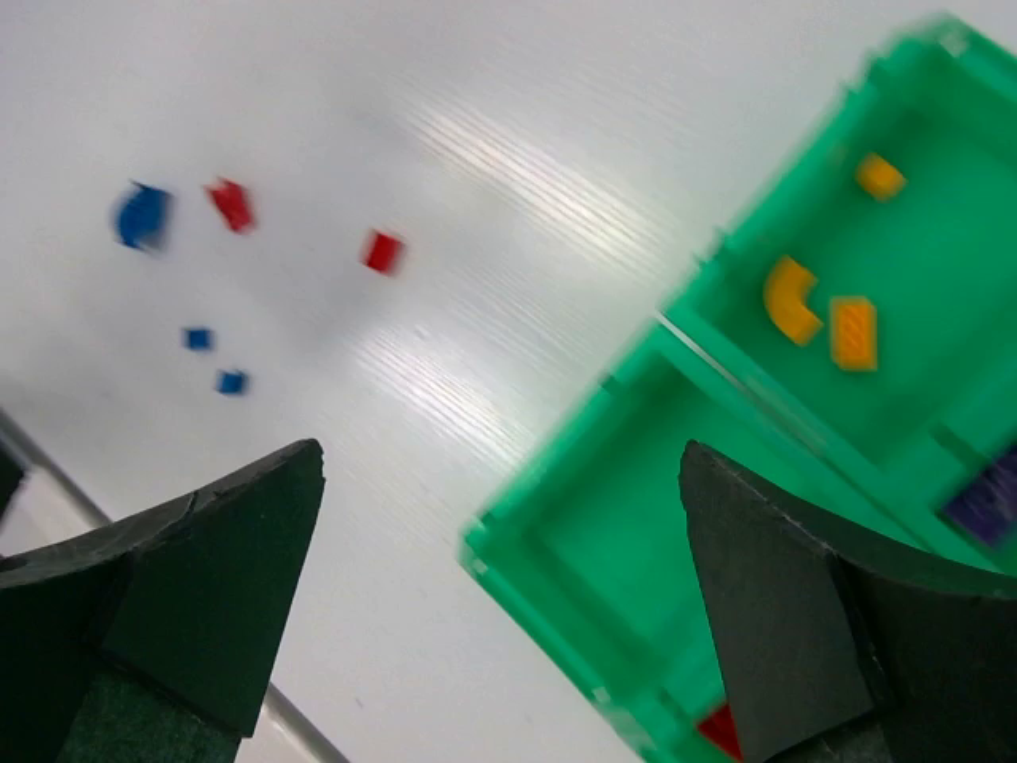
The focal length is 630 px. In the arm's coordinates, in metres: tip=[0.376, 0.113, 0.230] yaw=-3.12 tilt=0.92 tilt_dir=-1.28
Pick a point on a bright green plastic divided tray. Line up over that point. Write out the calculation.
Bright green plastic divided tray: at (577, 549)
Going straight down, the gripper lands at: (645, 412)
Error right in the image ≈ -0.040 m
Error up in the image ≈ -0.082 m
Image right, in the arm's axes = (cos(yaw), sin(yaw)) = (cos(-3.12), sin(-3.12)) = (-1.000, -0.022)
Image up, in the arm's axes = (-sin(yaw), cos(yaw)) = (0.022, -1.000)
Move = error right · image right + error up · image up = -0.040 · (-1.000, -0.022) + (-0.082) · (0.022, -1.000) = (0.038, 0.083) m
Target = tip + move = (0.376, 0.113) + (0.038, 0.083) = (0.414, 0.196) m
Length of the move = √(0.038² + 0.083²) = 0.091 m
Lined up to begin with (within 0.02 m)? 0.091 ≥ 0.02, so no
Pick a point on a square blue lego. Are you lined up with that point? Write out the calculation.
Square blue lego: at (231, 380)
Going straight down, the gripper lands at: (645, 412)
Error right in the image ≈ -0.287 m
Error up in the image ≈ 0.017 m
Image right, in the arm's axes = (cos(yaw), sin(yaw)) = (cos(-3.12), sin(-3.12)) = (-1.000, -0.022)
Image up, in the arm's axes = (-sin(yaw), cos(yaw)) = (0.022, -1.000)
Move = error right · image right + error up · image up = -0.287 · (-1.000, -0.022) + 0.017 · (0.022, -1.000) = (0.287, -0.011) m
Target = tip + move = (0.376, 0.113) + (0.287, -0.011) = (0.663, 0.102) m
Length of the move = √(0.287² + (-0.011)²) = 0.287 m
Lined up (within 0.02 m)? 0.287 ≥ 0.02, so no
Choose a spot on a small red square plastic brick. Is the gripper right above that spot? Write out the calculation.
Small red square plastic brick: at (383, 253)
Going straight down, the gripper lands at: (645, 412)
Error right in the image ≈ -0.169 m
Error up in the image ≈ 0.101 m
Image right, in the arm's axes = (cos(yaw), sin(yaw)) = (cos(-3.12), sin(-3.12)) = (-1.000, -0.022)
Image up, in the arm's axes = (-sin(yaw), cos(yaw)) = (0.022, -1.000)
Move = error right · image right + error up · image up = -0.169 · (-1.000, -0.022) + 0.101 · (0.022, -1.000) = (0.171, -0.097) m
Target = tip + move = (0.376, 0.113) + (0.171, -0.097) = (0.547, 0.016) m
Length of the move = √(0.171² + (-0.097)²) = 0.197 m
Lined up (within 0.02 m)? 0.197 ≥ 0.02, so no
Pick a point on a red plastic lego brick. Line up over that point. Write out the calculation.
Red plastic lego brick: at (228, 194)
Going straight down, the gripper lands at: (645, 412)
Error right in the image ≈ -0.296 m
Error up in the image ≈ 0.151 m
Image right, in the arm's axes = (cos(yaw), sin(yaw)) = (cos(-3.12), sin(-3.12)) = (-1.000, -0.022)
Image up, in the arm's axes = (-sin(yaw), cos(yaw)) = (0.022, -1.000)
Move = error right · image right + error up · image up = -0.296 · (-1.000, -0.022) + 0.151 · (0.022, -1.000) = (0.299, -0.144) m
Target = tip + move = (0.376, 0.113) + (0.299, -0.144) = (0.675, -0.031) m
Length of the move = √(0.299² + (-0.144)²) = 0.332 m
Lined up to begin with (within 0.02 m)? 0.332 ≥ 0.02, so no
